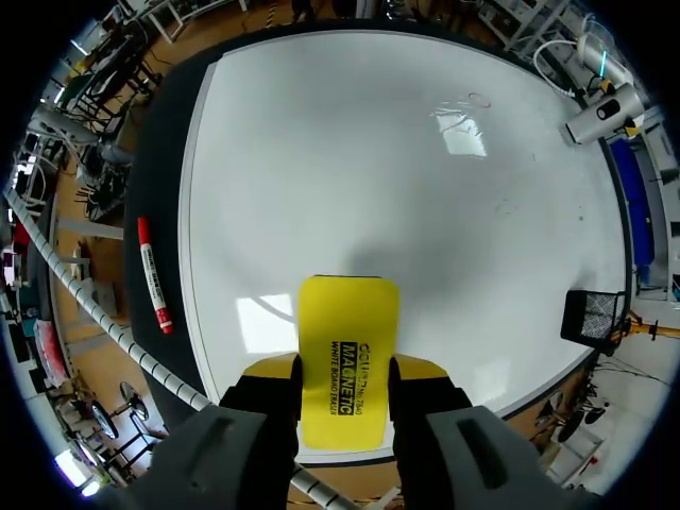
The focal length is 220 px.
**Question:** Tell me if the point at <253, 256> is beyond 9.4 inches from the camera. (Y/N)
**Answer:** N

**Question:** Going by depth from the camera, is the point at <438, 184> the nearer one relative to the point at <371, 289>? (Y/N)
**Answer:** N

**Question:** Guess how far the point at <189, 253> is from the lens. I need it in inches. No need to be exact.
**Answer:** It's about 7 inches away.

**Question:** Between the point at <189, 253> and the point at <472, 350>, how far is it (inches)? No need to be exact.
**Answer:** About 12 inches, straight-line.

**Question:** Looking at this photo, what's the depth of the point at <496, 373> (inches)? No need to be exact.
**Answer:** 8 inches, roughly.

